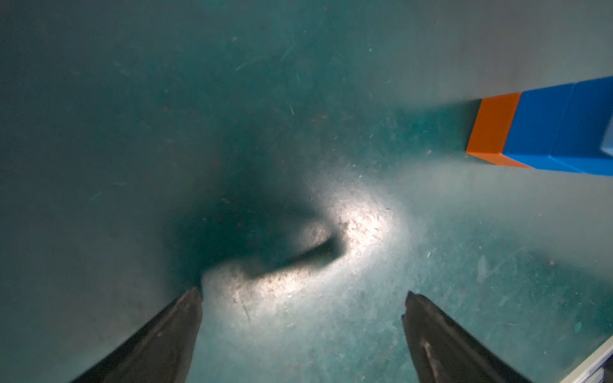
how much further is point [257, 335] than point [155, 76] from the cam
30 mm
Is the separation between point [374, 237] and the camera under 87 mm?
No
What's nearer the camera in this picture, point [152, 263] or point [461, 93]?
Point [152, 263]
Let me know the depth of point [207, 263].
98 mm
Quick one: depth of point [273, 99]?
93 mm
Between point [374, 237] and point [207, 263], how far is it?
87 mm
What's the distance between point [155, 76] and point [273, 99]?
45 mm
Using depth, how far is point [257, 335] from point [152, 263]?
61 mm
